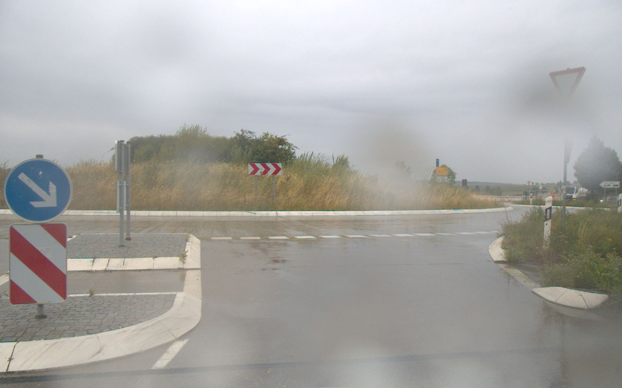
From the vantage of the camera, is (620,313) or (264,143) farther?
(264,143)

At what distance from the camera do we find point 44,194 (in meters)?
5.25

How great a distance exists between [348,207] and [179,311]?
18475 mm

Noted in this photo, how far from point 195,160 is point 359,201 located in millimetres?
11778

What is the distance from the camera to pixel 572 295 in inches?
279

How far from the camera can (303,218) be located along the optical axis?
70.9 feet

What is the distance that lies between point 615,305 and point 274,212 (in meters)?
15.9

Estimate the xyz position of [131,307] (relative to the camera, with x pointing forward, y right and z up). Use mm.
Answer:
(5508, -1835, -1105)

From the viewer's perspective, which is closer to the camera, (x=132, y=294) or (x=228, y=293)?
(x=132, y=294)

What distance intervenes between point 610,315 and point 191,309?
502 cm

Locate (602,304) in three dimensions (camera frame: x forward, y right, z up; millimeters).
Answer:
(6791, 3707, -1338)

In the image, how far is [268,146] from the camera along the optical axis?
3983cm

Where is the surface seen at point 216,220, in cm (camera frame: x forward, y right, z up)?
(2104, -371, -101)

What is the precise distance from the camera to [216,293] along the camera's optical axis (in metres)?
7.39

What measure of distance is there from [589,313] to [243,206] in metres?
17.3

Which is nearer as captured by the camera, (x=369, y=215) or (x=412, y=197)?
(x=369, y=215)

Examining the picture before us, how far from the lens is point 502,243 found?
12270 mm

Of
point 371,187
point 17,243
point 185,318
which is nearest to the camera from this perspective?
point 17,243

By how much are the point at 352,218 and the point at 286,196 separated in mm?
3235

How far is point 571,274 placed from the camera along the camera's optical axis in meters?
7.57

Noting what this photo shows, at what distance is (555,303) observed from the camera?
7052mm

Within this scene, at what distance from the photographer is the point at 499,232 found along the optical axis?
47.2ft

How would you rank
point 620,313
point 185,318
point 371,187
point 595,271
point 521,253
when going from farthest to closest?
point 371,187 > point 521,253 > point 595,271 > point 620,313 > point 185,318
